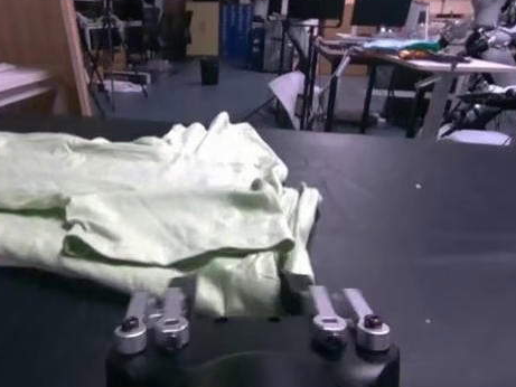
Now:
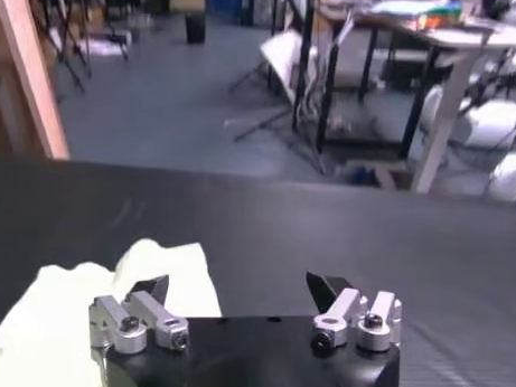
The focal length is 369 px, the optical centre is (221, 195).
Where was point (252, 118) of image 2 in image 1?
hidden
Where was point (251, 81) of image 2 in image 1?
[260, 114]
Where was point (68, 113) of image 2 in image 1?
hidden
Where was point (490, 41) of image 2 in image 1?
[459, 65]
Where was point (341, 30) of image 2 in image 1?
[340, 64]
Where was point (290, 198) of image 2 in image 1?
[283, 135]
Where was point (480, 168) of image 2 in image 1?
hidden
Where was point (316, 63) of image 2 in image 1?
[320, 98]
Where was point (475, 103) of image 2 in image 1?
[457, 127]
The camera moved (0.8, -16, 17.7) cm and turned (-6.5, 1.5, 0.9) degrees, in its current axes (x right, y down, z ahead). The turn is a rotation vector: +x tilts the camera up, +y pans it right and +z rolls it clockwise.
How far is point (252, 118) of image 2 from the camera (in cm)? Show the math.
Same point in image 1: hidden, so can't triangulate
Depth by eye ≈ 265.8 cm
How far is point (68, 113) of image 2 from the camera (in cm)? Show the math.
Same point in image 1: hidden, so can't triangulate
Depth by eye ≈ 272.8 cm
